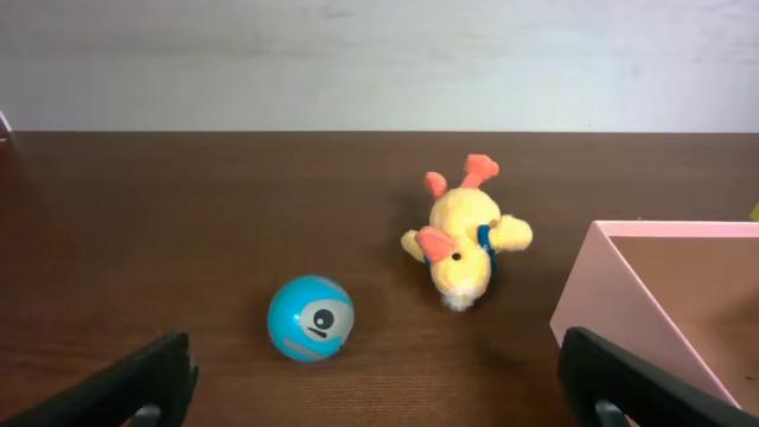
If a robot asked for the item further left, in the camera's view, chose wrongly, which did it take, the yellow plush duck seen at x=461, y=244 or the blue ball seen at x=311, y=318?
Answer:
the yellow plush duck
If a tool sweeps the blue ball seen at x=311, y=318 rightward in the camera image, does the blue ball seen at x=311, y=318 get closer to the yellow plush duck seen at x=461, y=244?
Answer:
yes
